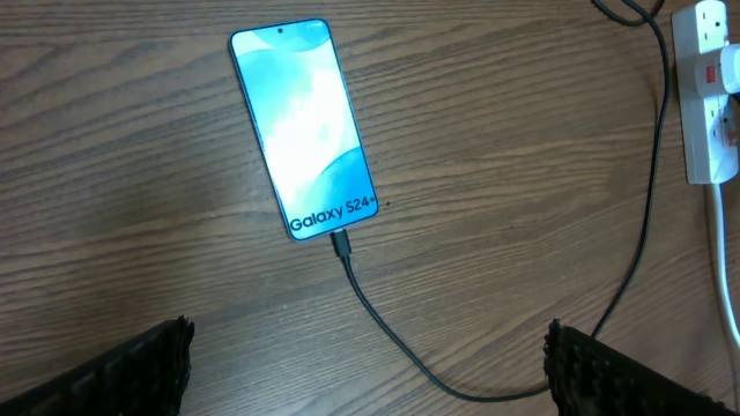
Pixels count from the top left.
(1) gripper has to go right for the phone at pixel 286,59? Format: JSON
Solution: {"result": false}
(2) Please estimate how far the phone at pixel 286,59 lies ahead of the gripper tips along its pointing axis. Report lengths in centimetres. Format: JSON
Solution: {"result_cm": 22.3}
